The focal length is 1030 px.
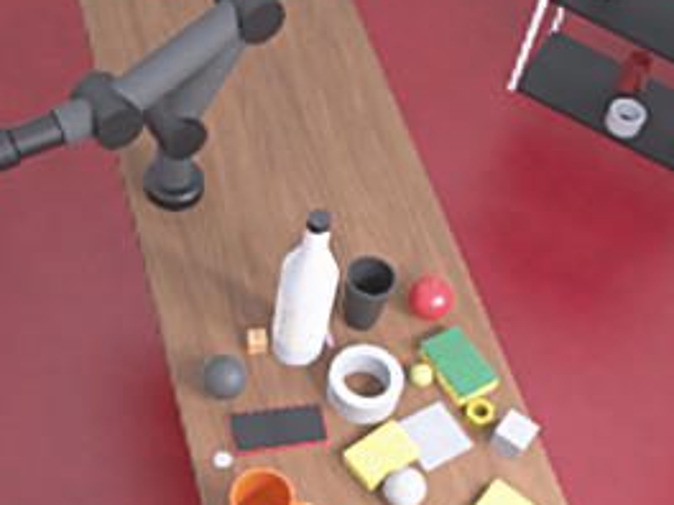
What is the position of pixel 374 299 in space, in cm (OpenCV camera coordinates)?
(5.4, 7.1, 151.1)

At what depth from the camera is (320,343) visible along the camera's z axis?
1.53 metres

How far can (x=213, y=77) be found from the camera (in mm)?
1535

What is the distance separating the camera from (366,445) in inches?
56.80

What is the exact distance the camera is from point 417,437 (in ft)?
4.90

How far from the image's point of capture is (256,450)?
144.0 cm

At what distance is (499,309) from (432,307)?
37.84 inches

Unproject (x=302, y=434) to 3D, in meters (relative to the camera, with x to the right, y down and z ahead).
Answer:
(-0.050, 0.263, 1.464)

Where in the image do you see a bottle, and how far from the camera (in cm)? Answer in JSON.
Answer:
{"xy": [305, 294], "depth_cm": 140.0}

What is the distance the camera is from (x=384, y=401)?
4.823 feet

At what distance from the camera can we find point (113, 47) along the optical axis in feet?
6.23

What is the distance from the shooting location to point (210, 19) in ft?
4.83

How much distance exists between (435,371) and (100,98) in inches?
24.40
